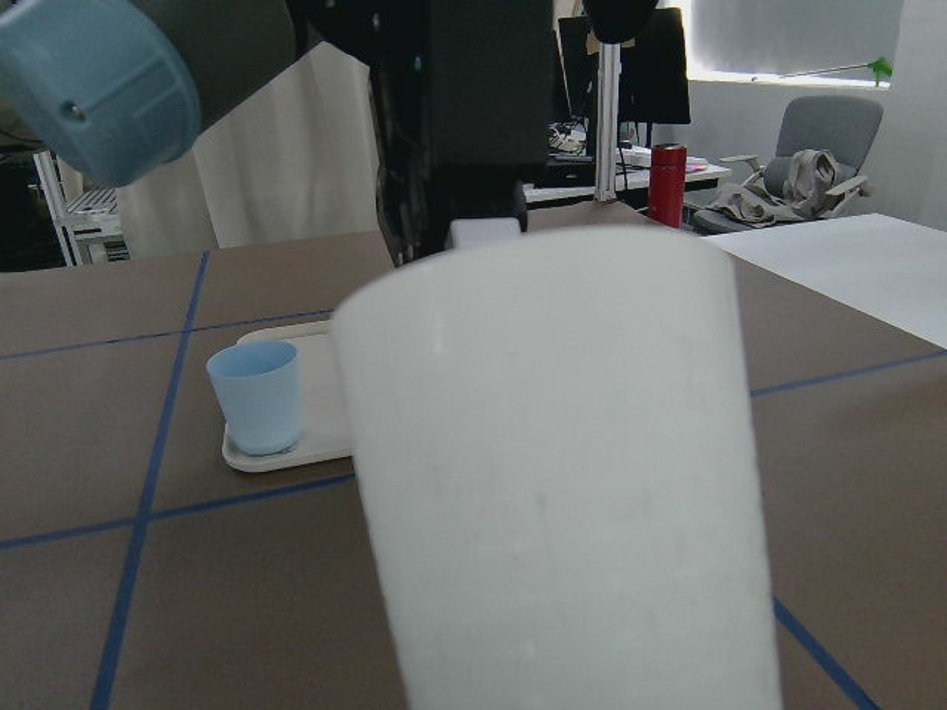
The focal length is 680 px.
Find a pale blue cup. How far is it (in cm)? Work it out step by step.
Position in the image: (255, 376)
Opposite edges: (249, 344), (265, 454)
Apparent size = √((265 − 249)² + (454 − 344)²) = 111 px
Physical size ≈ 10.0 cm
Distance from the camera = focal length × physical size ÷ apparent size = 680 × 10.0 ÷ 111 = 61.3 cm
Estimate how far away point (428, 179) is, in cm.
20.7
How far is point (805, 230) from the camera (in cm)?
152.2
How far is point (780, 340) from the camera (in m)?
0.77
